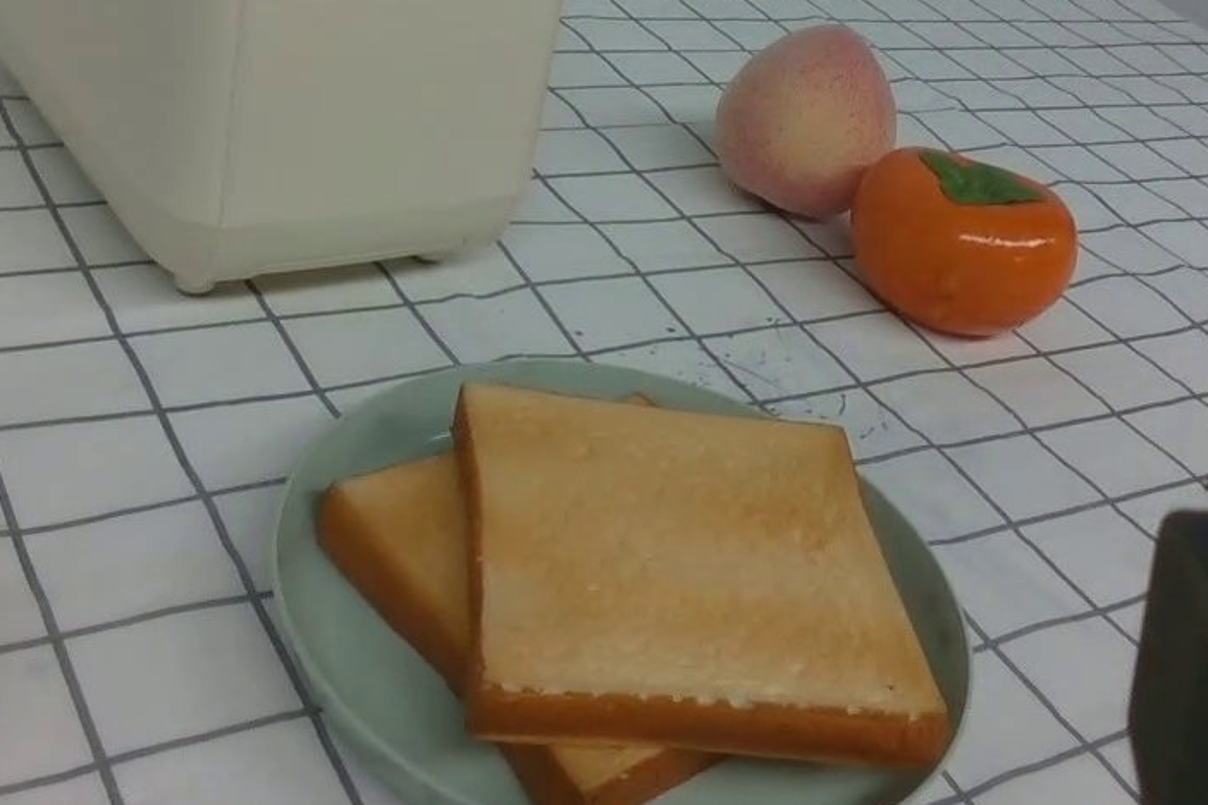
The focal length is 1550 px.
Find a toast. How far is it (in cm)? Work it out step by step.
Position in the image: (690, 618)
Edges: (470, 561), (896, 588)
Size in the image = sqrt((896 - 470)**2 + (588 - 561)**2) = 427 px
Physical size ~ 11.3 cm
Distance from the camera = focal length * physical size / size in the image = 1550 * 11.3 / 427 = 41.0 cm
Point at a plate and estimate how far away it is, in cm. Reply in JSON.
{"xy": [386, 700], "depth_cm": 36.7}
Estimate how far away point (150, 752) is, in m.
0.341
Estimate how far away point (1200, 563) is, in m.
0.106
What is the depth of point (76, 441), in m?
0.424
